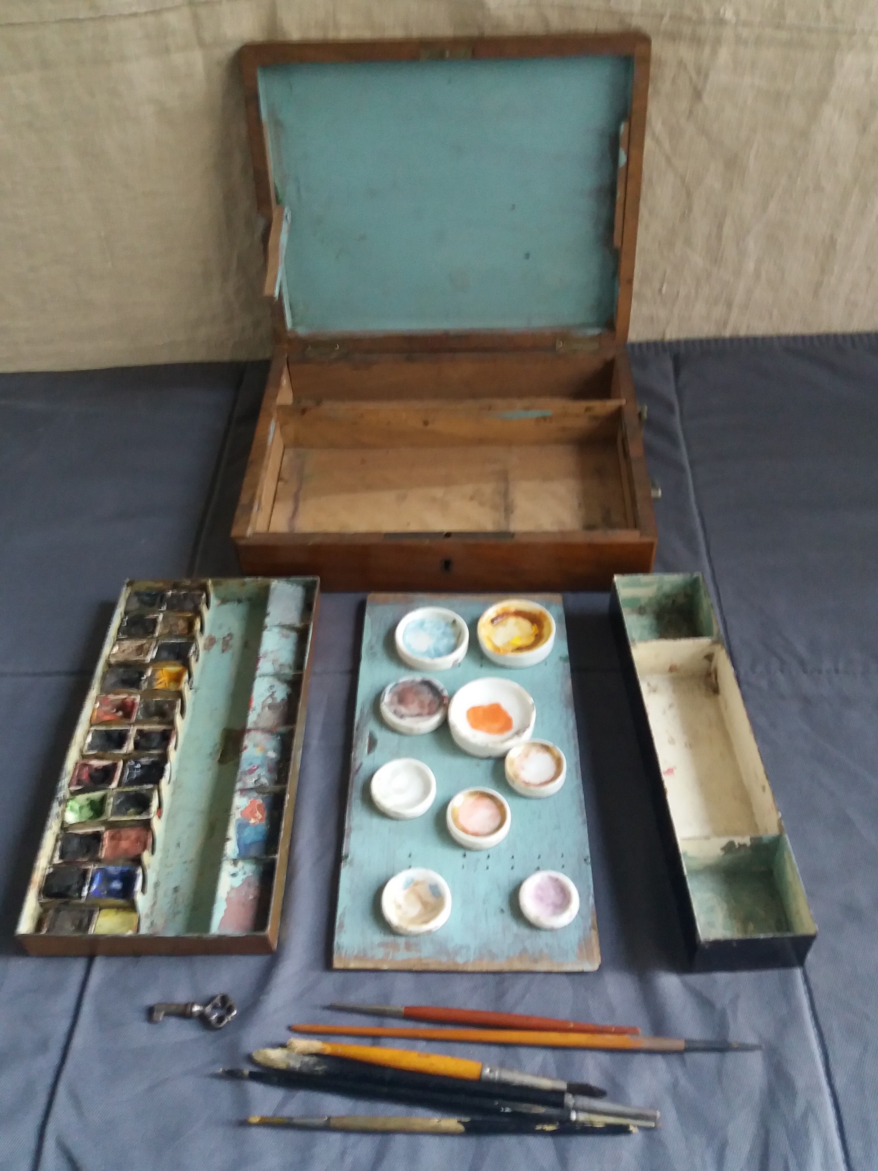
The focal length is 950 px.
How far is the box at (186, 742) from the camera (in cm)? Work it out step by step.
Edges: (192, 578), (145, 953)
Physical span across the view ≈ 19.8 cm
Span in pixels = sqrt((192 - 145)^2 + (953 - 578)^2) = 378 px
Depth = focal length * physical span / span in pixels = 950 * 19.8 / 378 = 49.8 cm
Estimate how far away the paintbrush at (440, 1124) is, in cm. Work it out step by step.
Edges: (246, 1124), (631, 1124)
Physical span across the view ≈ 15.1 cm
Span in pixels = 631 - 246 = 385 px
Depth = focal length * physical span / span in pixels = 950 * 15.1 / 385 = 37.3 cm
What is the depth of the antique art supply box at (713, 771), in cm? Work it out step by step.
Edges: (674, 574), (761, 965)
Physical span across the view ≈ 20.1 cm
Span in pixels = sqrt((761 - 674)^2 + (965 - 574)^2) = 401 px
Depth = focal length * physical span / span in pixels = 950 * 20.1 / 401 = 47.6 cm
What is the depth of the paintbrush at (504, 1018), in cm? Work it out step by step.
Edges: (330, 1006), (640, 1030)
Physical span across the view ≈ 13.1 cm
Span in pixels = sqrt((640 - 330)^2 + (1030 - 1006)^2) = 311 px
Depth = focal length * physical span / span in pixels = 950 * 13.1 / 311 = 40.0 cm
